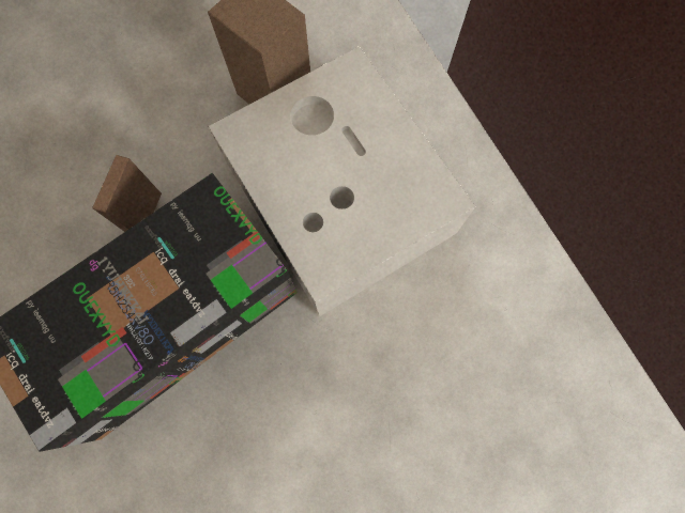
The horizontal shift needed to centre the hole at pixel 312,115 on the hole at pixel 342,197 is 0.078 meters.
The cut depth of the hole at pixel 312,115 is 0.013 meters.
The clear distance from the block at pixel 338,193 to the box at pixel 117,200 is 0.068 meters.
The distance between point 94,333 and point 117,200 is 0.113 meters.
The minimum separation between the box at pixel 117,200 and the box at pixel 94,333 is 0.031 meters.
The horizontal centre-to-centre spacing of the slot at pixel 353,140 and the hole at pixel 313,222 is 0.078 meters.
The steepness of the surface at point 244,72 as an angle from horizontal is 90°.
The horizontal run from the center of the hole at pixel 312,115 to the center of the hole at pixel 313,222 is 0.094 meters.
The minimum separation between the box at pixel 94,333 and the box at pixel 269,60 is 0.095 meters.
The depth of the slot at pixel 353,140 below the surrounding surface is 0.006 meters.
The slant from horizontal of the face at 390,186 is 0°.
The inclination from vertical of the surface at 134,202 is 0°.
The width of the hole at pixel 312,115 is 0.037 meters.
